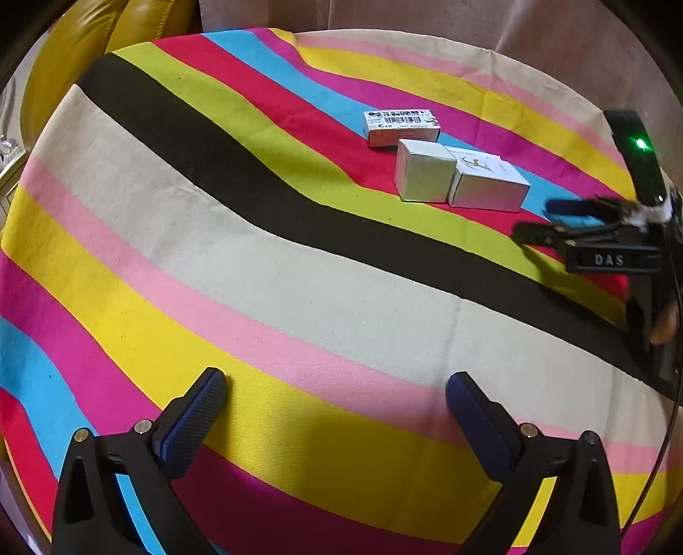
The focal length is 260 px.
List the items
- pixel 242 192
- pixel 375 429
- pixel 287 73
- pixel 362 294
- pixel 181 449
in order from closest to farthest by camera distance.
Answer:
pixel 181 449 < pixel 375 429 < pixel 362 294 < pixel 242 192 < pixel 287 73

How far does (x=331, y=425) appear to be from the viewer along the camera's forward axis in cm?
9.0

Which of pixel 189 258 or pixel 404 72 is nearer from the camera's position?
pixel 189 258

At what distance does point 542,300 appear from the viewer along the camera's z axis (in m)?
0.126

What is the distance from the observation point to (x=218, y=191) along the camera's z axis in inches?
5.58

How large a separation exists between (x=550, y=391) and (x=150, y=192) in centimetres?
24.8

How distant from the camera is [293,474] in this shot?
0.256 ft

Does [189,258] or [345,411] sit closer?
[345,411]

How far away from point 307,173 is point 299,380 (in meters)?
0.137

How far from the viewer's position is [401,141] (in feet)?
0.521

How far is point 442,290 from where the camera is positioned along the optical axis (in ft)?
0.423

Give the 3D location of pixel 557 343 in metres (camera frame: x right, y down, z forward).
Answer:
(0.125, 0.028, 0.109)

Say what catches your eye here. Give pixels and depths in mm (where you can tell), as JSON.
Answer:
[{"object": "yellow leather seat", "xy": [85, 55]}, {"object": "striped cloth", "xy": [299, 277], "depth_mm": 131}, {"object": "barcode", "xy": [403, 119], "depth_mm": 185}, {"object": "logo", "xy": [476, 164], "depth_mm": 162}, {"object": "small white cube box", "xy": [422, 175], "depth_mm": 159}]

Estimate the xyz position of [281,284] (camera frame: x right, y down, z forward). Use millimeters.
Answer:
(-28, -4, 129)

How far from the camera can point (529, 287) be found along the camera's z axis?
0.434 feet

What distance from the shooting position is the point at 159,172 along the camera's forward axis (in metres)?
0.121

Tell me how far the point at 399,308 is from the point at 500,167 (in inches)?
6.04

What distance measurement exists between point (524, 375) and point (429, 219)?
0.374 ft
